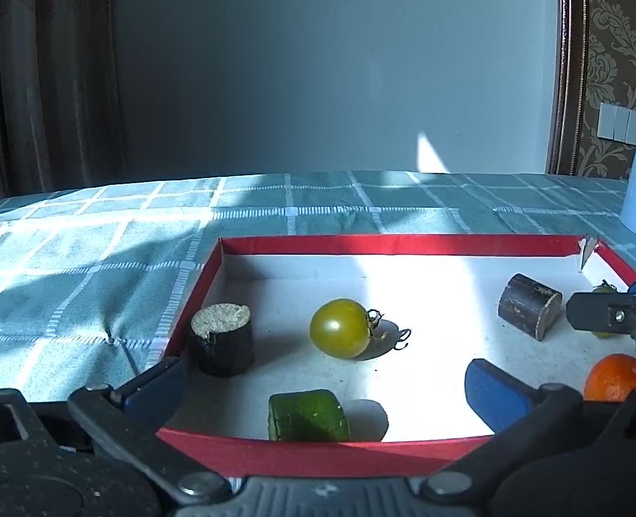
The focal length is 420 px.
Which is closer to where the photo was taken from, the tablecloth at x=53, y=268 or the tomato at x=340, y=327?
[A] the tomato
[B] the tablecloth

A

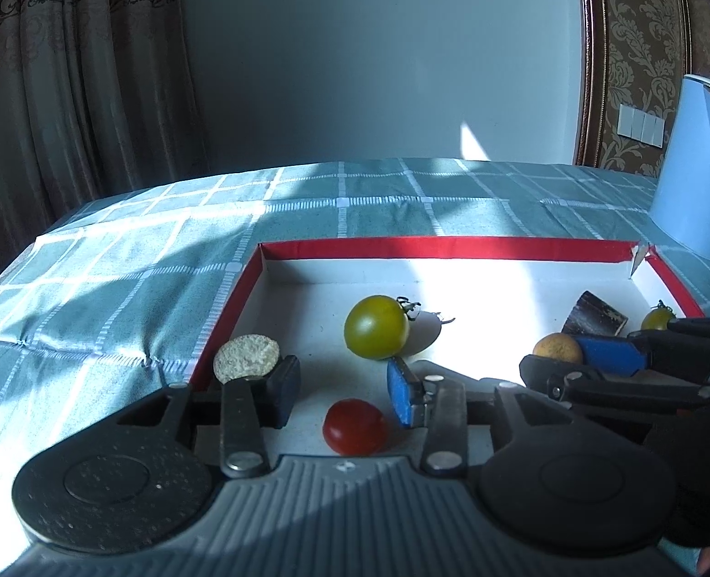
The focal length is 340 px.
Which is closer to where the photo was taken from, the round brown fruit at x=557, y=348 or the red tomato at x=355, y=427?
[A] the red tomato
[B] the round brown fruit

A

